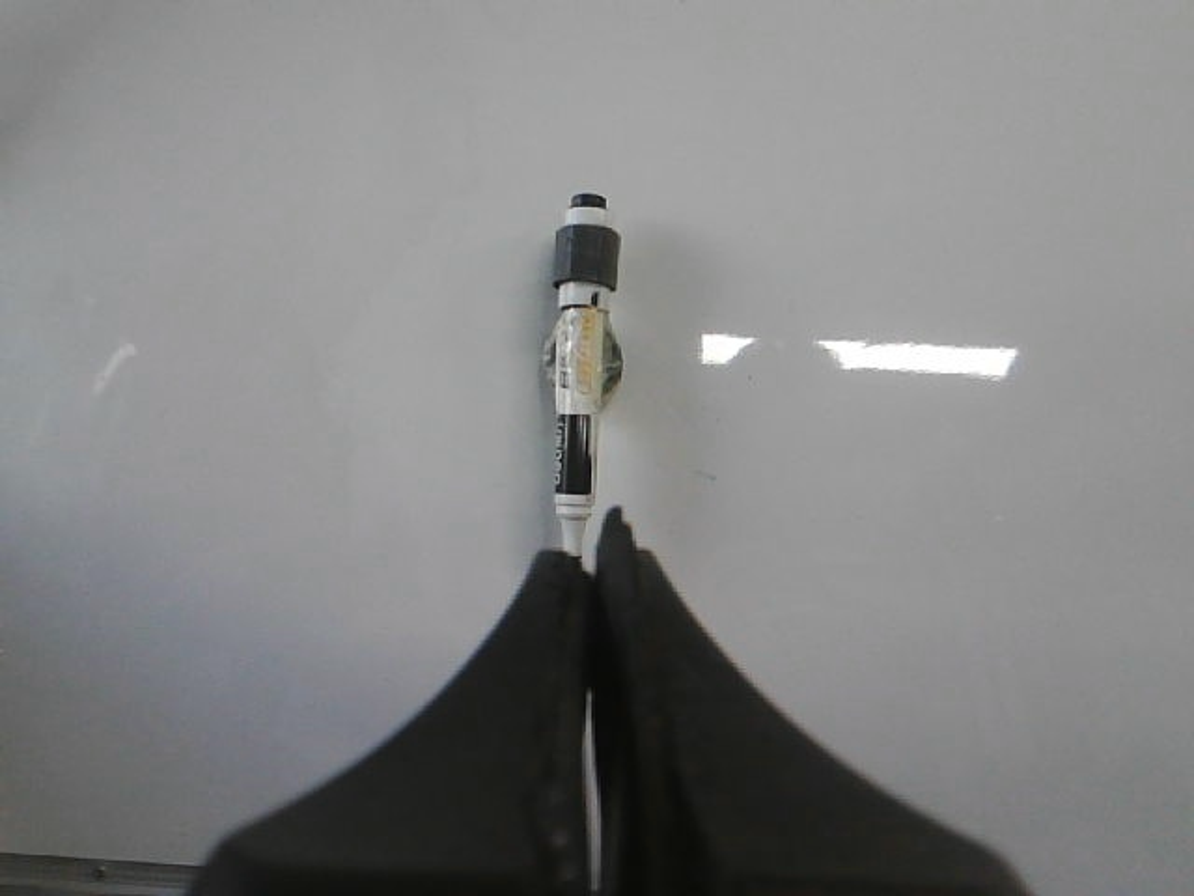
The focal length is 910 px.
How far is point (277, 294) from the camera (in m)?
0.356
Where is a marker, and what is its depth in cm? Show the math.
Pixel: (583, 355)
Endpoints: (583, 195), (583, 536)
Size in the image = 536 - 195 = 341 px
Actual size ≈ 12.5 cm
Distance from the camera = focal length · actual size / size in the image = 910 · 12.5 / 341 = 33.4 cm
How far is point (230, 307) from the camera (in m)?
0.356
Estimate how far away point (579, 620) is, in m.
0.108
